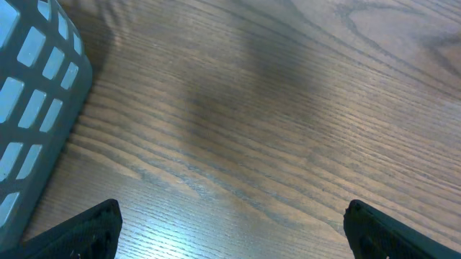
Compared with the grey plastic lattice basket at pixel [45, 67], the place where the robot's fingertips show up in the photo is lower.
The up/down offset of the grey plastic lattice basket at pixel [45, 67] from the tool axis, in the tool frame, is 1.6 inches up.
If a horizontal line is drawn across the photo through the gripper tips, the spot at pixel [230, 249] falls below it.
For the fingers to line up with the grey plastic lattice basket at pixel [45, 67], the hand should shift 4.9 inches to the left.
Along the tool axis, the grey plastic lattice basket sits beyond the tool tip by 3.4 inches.
